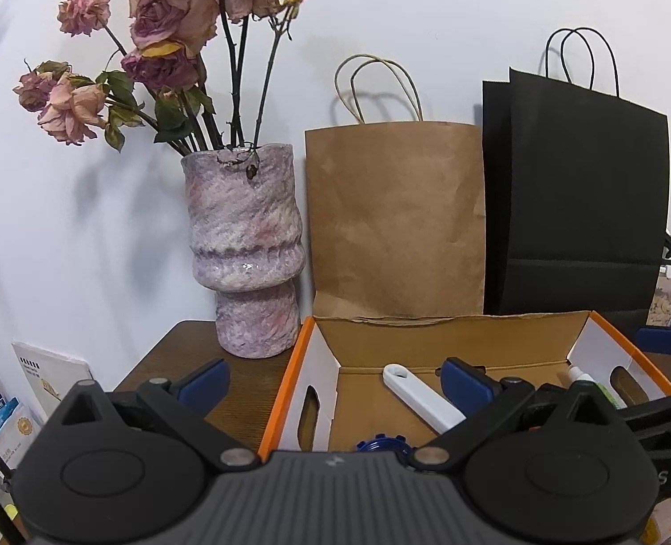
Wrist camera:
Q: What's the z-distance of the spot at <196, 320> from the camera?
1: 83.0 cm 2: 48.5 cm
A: 2: 48.5 cm
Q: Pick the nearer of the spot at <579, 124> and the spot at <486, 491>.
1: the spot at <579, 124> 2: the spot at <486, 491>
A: 2: the spot at <486, 491>
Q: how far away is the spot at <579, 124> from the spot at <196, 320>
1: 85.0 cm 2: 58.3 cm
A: 2: 58.3 cm
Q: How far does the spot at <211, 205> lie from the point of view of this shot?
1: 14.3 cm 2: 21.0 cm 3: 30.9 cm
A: 3: 30.9 cm
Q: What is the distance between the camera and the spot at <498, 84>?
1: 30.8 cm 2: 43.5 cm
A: 1: 30.8 cm
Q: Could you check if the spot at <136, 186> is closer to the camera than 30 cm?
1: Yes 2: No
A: 2: No
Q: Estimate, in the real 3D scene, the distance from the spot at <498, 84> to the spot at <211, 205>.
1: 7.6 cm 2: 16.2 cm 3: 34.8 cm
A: 3: 34.8 cm
